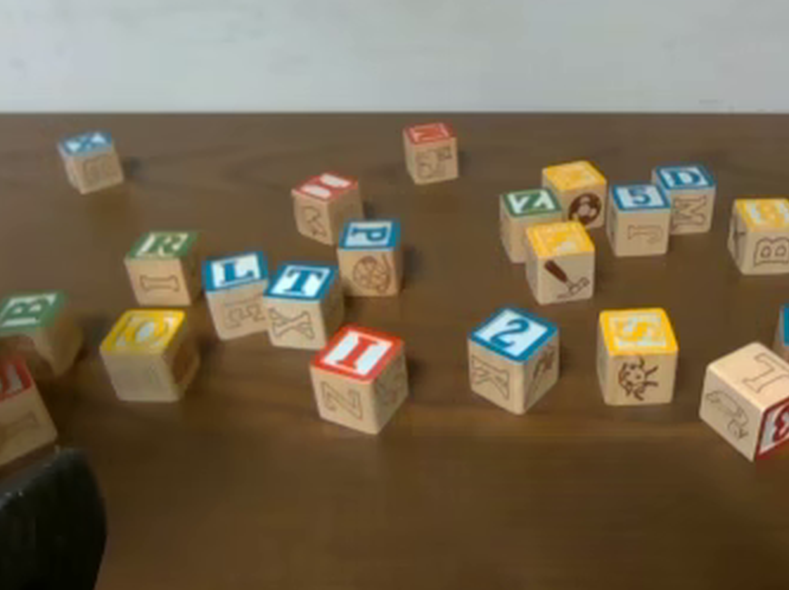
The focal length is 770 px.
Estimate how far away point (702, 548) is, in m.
0.267
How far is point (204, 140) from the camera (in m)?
0.588
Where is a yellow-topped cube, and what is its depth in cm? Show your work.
Position in the image: (636, 340)
Edge pixels: (637, 309), (637, 403)
Size in pixels = 403 - 309 = 94 px
Real size: about 4.0 cm
Distance from the camera = focal length * real size / size in pixels = 770 * 4.0 / 94 = 32.8 cm
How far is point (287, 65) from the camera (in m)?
0.609
